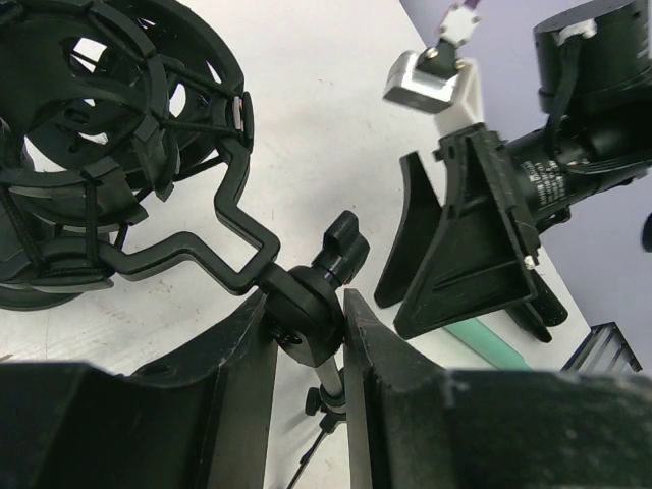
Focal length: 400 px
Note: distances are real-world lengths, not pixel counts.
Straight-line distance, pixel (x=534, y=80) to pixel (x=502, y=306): 56.7 centimetres.
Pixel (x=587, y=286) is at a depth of 70.1 centimetres.
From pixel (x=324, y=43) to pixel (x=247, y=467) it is 60.6 centimetres.
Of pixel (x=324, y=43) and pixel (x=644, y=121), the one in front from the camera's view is pixel (x=644, y=121).
